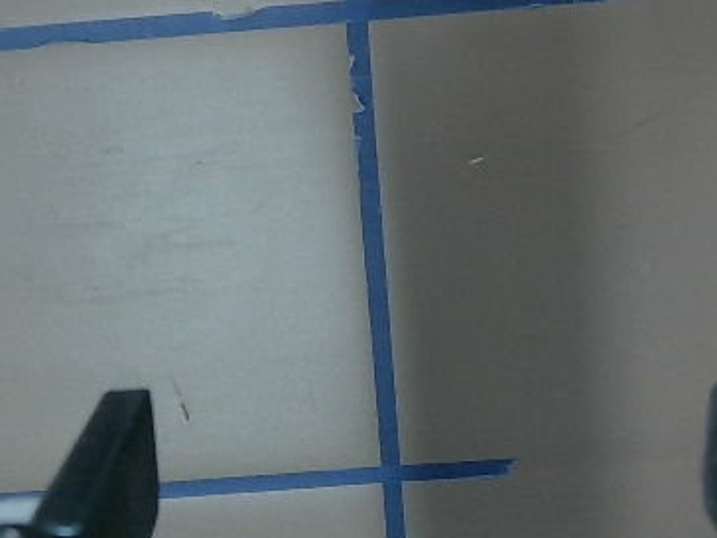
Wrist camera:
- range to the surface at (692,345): 46.3 cm
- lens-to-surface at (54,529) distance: 11.1 cm
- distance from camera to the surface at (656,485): 49.2 cm
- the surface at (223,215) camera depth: 43.8 cm
